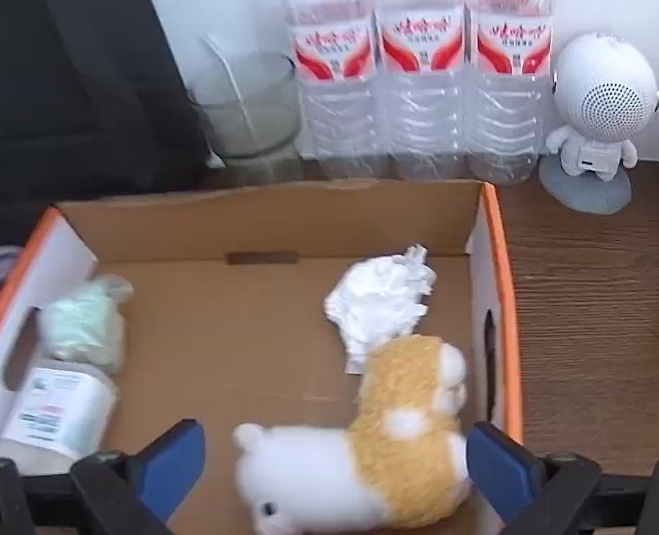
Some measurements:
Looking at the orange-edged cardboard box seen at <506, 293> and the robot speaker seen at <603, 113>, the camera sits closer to the orange-edged cardboard box.
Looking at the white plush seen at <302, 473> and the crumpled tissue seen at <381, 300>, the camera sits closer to the white plush.
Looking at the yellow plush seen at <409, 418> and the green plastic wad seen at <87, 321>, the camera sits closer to the yellow plush.
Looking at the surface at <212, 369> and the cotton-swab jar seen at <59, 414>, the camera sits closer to the cotton-swab jar seen at <59, 414>.
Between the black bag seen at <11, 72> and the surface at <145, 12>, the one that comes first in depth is the black bag seen at <11, 72>.
